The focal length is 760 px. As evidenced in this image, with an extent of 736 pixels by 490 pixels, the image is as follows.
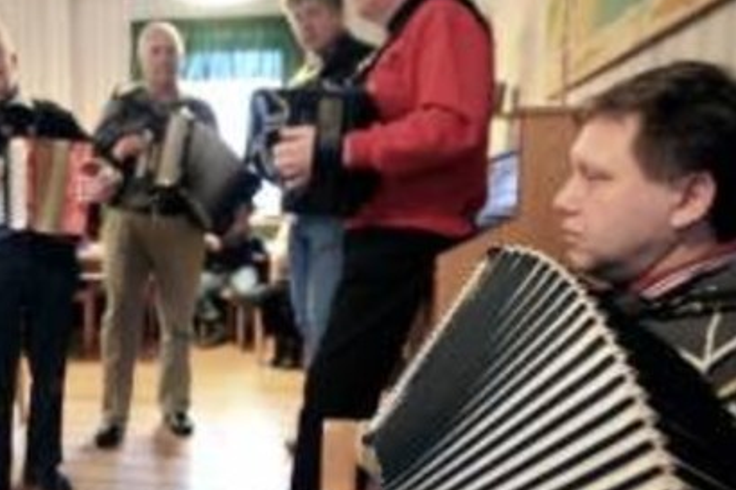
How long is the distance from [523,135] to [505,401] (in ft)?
3.25

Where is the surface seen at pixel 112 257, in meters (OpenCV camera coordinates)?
(-0.91, 0.04, 2.63)

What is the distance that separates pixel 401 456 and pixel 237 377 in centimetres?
310

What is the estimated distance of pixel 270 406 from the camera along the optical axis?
335 cm

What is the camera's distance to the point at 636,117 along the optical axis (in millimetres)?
921

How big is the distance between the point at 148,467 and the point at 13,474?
17.4 inches

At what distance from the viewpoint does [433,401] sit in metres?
0.91

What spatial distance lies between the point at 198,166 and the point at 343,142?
36.7 inches

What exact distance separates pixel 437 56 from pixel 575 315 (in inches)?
37.4

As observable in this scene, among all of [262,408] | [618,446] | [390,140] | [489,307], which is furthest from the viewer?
[262,408]

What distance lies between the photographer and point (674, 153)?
2.94 feet

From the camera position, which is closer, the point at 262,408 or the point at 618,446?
the point at 618,446

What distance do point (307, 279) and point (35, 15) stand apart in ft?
13.2

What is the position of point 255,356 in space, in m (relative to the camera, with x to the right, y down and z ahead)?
(-0.67, 0.66, 4.44)

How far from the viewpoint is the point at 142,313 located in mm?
2757

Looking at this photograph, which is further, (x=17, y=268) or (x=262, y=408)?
(x=262, y=408)

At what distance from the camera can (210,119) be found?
256 centimetres

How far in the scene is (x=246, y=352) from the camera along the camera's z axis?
180 inches

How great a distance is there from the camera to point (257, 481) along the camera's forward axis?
2395mm

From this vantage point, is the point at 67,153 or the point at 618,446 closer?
the point at 618,446

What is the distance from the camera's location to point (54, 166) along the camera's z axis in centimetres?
196

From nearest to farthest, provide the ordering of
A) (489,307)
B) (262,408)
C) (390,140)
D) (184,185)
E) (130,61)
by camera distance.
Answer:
(489,307) < (390,140) < (184,185) < (262,408) < (130,61)

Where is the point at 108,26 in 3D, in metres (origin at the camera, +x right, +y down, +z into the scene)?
(-1.80, -1.51, 5.28)
